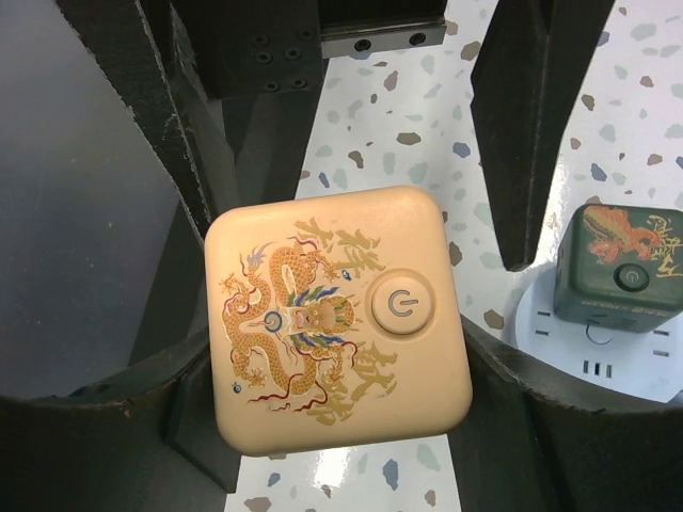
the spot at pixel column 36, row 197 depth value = 0.429 m
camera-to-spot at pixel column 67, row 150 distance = 0.435 m
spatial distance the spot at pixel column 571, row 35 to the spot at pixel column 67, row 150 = 0.489 m
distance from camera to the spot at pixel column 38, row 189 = 0.431 m
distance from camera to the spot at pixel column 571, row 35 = 0.099 m
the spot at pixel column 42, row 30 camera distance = 0.493 m
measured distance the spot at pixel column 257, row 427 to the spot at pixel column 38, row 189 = 0.473 m
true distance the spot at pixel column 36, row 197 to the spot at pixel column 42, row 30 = 0.222 m
